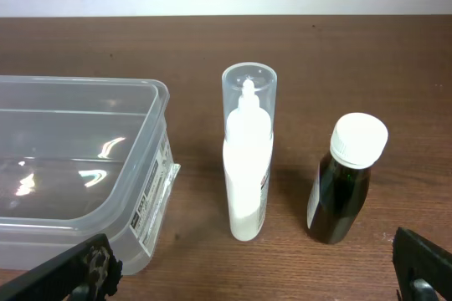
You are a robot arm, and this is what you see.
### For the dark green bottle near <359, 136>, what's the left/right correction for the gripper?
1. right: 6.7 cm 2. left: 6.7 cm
1

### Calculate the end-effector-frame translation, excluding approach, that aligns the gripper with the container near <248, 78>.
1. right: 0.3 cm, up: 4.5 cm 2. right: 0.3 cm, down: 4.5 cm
1

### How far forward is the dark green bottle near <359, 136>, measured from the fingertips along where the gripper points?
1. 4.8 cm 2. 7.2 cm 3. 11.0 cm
2

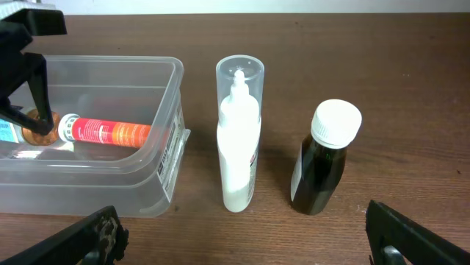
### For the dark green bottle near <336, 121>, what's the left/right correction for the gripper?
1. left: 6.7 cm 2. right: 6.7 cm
2

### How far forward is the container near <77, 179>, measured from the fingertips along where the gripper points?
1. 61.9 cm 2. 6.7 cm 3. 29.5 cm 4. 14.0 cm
2

